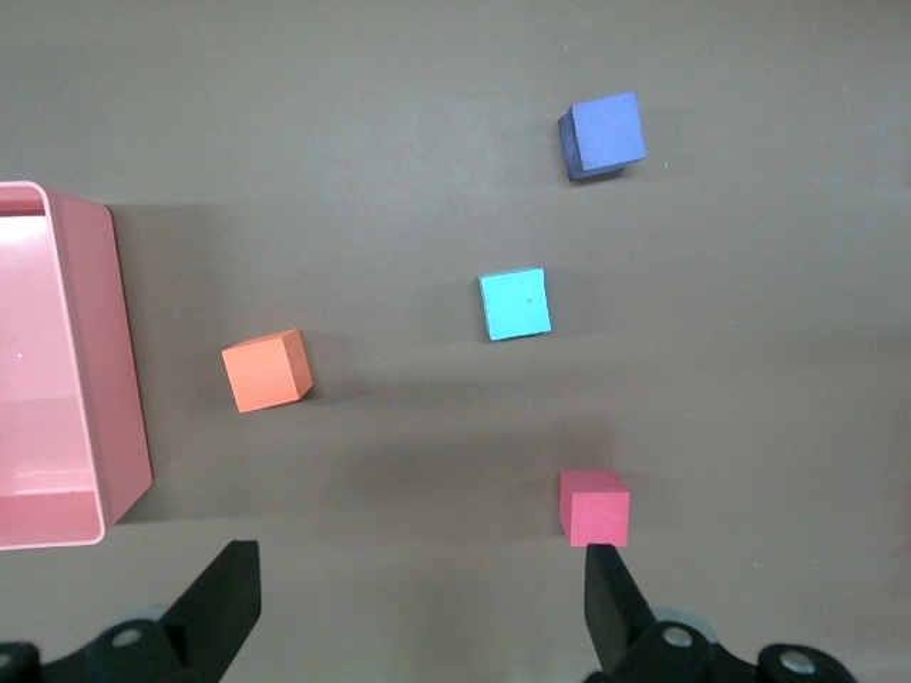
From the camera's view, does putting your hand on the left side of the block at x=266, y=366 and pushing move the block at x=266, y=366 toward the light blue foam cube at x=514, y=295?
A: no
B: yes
B
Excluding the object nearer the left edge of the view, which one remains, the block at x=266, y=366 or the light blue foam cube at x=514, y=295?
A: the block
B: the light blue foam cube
B
